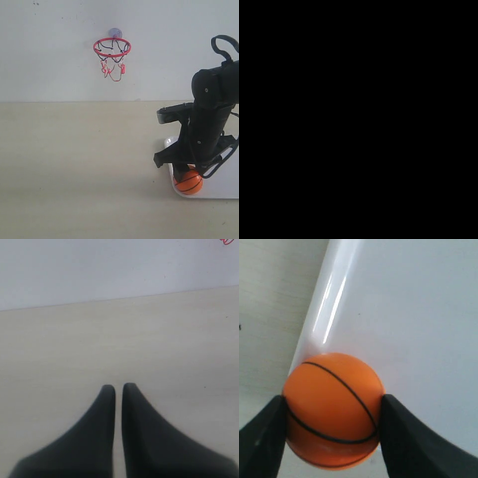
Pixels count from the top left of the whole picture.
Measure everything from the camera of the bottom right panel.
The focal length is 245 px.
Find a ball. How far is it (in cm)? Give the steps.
Pixel: (333, 408)
Edges: (287, 405), (379, 417)
Size in the image = √((379 - 287)² + (417 - 405)²) = 93 px
Real size ≈ 4.2 cm
Distance from the camera = focal length · real size / size in the image = 245 · 4.2 / 93 = 11.1 cm
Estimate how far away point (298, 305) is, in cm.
15.2
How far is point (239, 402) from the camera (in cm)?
16.5
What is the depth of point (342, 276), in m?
0.14
